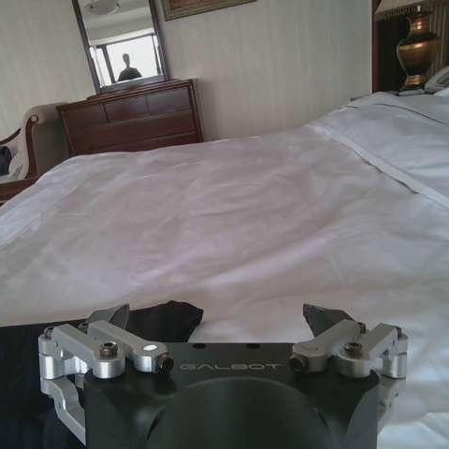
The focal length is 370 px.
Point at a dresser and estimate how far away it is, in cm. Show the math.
Location: (154, 116)
Edges: (65, 129), (196, 109)
Apparent size = √((196 − 65)² + (129 − 109)²) = 133 px
Actual size ≈ 113.3 cm
Depth = focal length × actual size / apparent size = 370 × 113.3 / 133 = 315.2 cm
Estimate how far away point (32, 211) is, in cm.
100.1
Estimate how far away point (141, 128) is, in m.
3.07
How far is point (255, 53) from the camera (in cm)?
324.6
